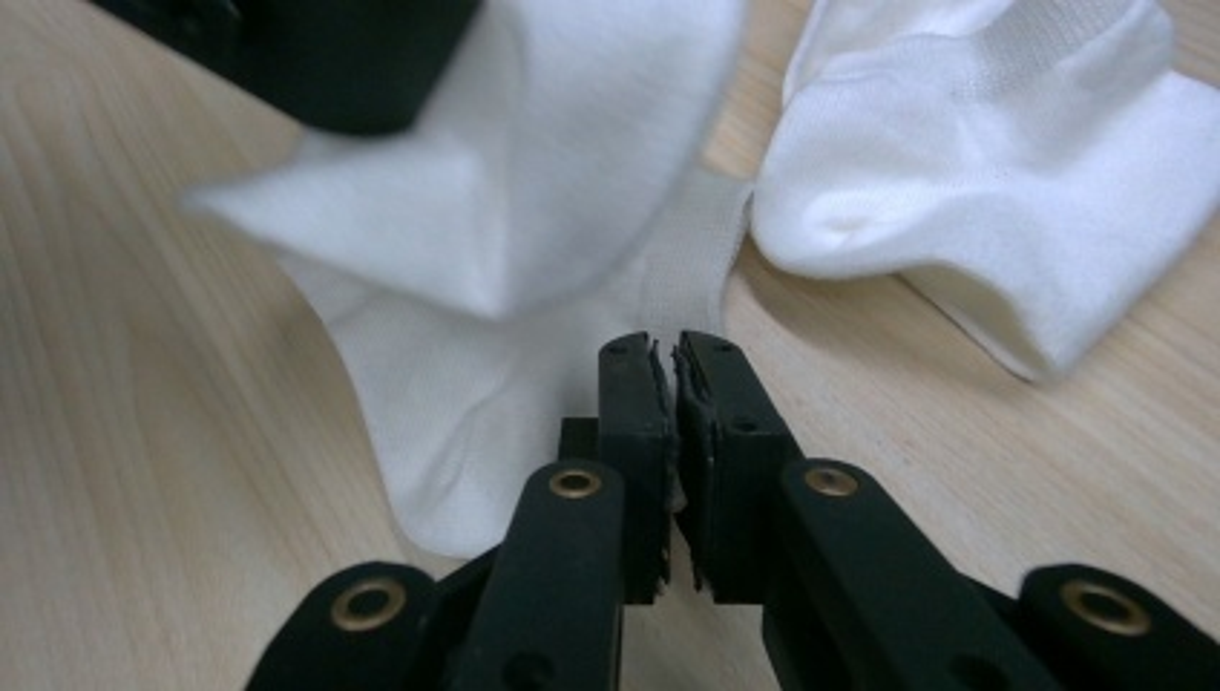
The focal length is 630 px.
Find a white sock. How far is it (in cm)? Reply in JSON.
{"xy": [994, 162], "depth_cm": 13.0}
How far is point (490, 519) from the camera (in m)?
0.093
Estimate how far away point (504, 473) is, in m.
0.096
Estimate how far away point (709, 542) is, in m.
0.075
